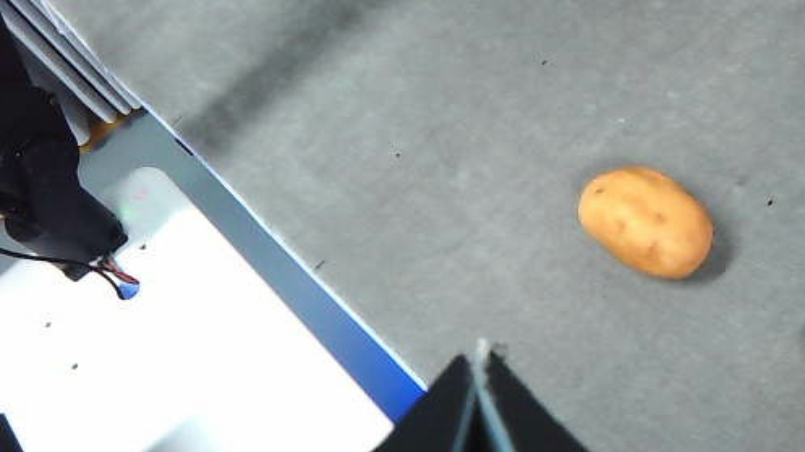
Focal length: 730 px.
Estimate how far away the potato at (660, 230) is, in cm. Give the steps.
True size ≈ 8.8 cm
Edges: (595, 178), (701, 263)
Apparent size = √((701 - 595)² + (263 - 178)²) = 136 px
Distance from the camera = focal length × true size / apparent size = 730 × 8.8 / 136 = 47.2 cm
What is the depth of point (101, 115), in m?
1.73
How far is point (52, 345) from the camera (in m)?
0.56
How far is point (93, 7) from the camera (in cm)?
75.6
